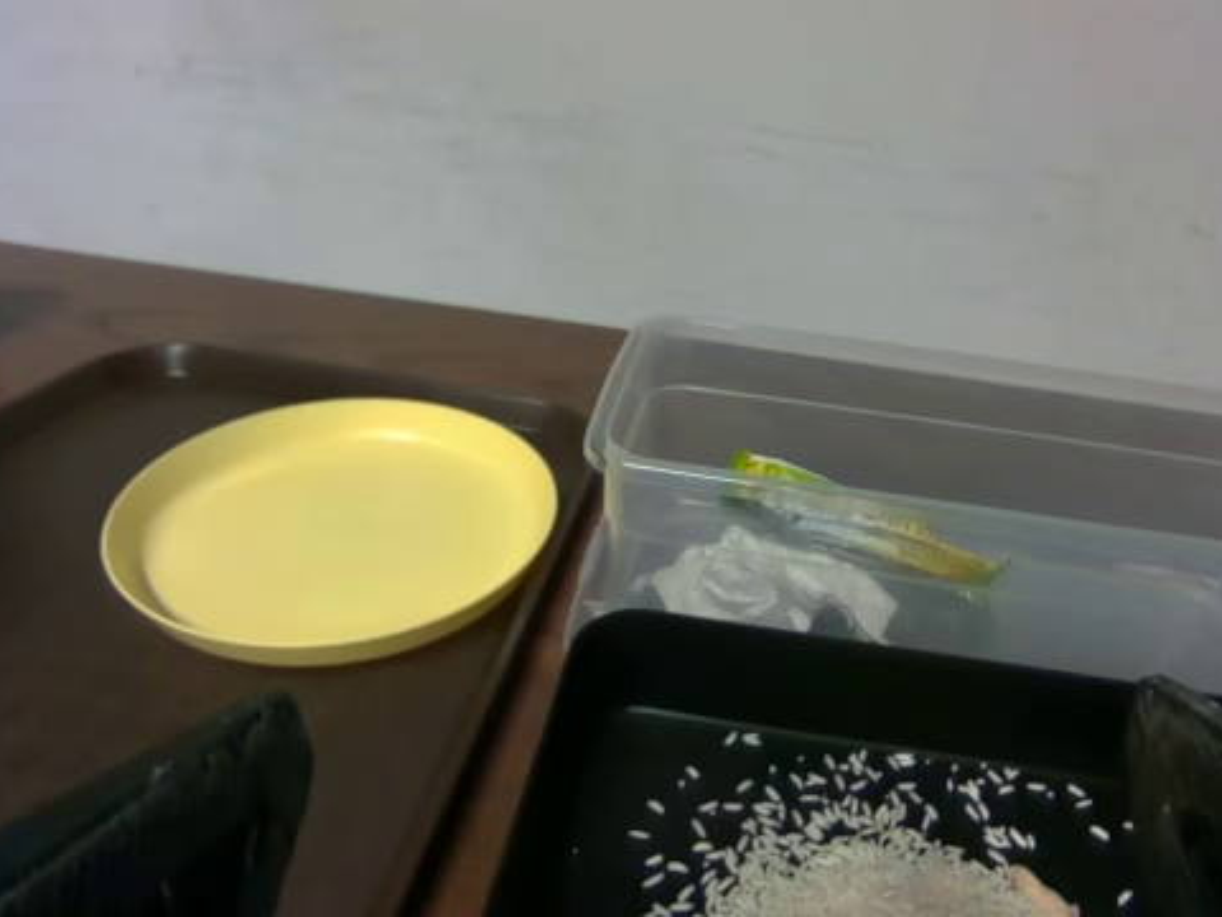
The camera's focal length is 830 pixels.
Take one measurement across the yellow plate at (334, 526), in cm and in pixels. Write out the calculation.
Physical size ≈ 18.0 cm
Edge pixels: (105, 532), (548, 532)
Size in the image = 548 − 105 = 443 px
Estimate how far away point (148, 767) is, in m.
0.074
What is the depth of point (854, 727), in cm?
30.5
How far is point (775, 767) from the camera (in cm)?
29.5
